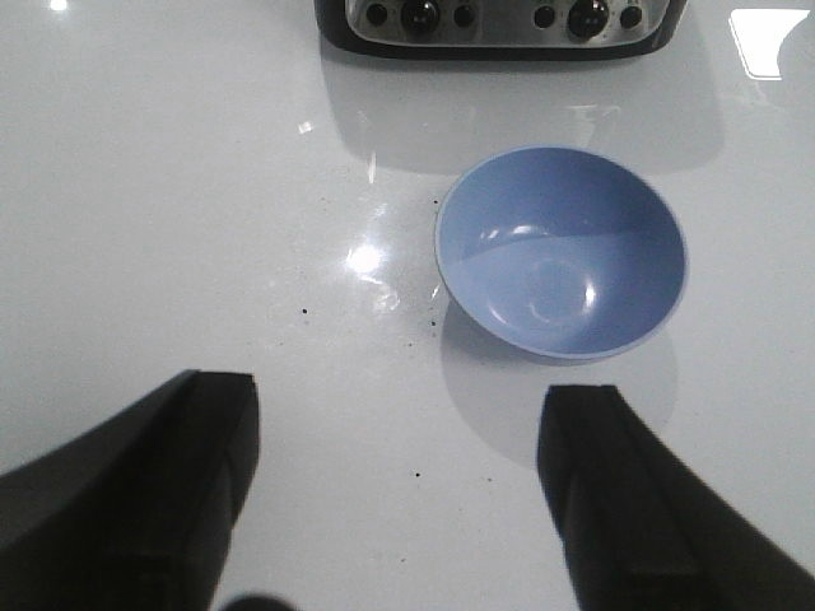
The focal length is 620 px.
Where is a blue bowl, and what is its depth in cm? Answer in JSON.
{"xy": [562, 248], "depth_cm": 39.6}
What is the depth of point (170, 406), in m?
0.097
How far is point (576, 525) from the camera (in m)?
0.088
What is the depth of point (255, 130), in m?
0.446
